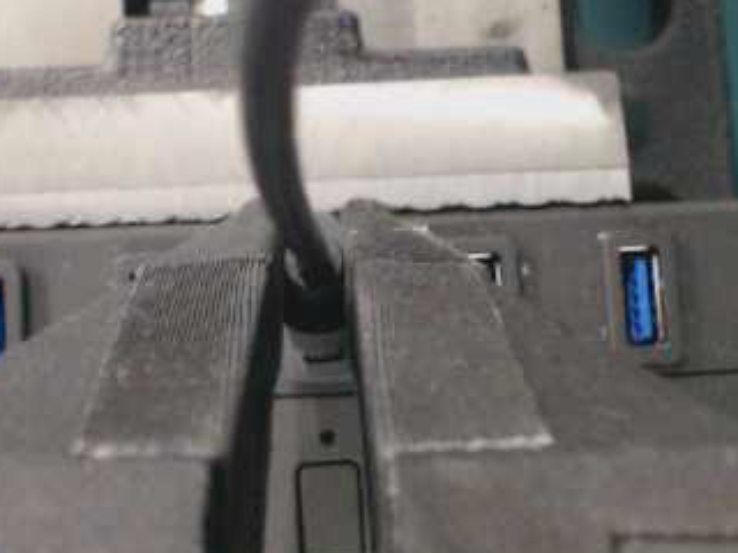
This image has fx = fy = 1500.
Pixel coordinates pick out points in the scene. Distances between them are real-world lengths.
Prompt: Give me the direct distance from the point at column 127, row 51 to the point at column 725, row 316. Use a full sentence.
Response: Taking depth into account, the point at column 127, row 51 and the point at column 725, row 316 are 3 inches apart.

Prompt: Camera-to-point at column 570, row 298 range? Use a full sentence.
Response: The distance between the lens and the point at column 570, row 298 is 8 inches.

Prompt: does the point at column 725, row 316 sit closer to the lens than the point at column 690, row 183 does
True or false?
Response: True

